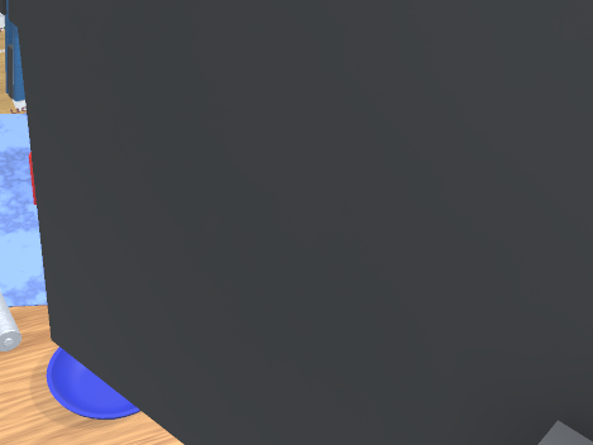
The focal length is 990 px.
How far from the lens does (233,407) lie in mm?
427

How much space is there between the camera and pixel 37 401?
2.123 ft

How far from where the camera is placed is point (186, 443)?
47.1cm

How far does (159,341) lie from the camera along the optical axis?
44.4 cm

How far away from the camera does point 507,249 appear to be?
28.3cm

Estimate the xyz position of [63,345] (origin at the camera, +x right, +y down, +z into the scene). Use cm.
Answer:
(-11.8, 6.2, 51.1)

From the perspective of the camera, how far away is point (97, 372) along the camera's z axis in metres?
0.499

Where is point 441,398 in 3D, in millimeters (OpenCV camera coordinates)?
(49, 59, 333)

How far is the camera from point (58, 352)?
657 millimetres

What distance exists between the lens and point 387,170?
0.301m

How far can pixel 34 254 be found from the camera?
752mm
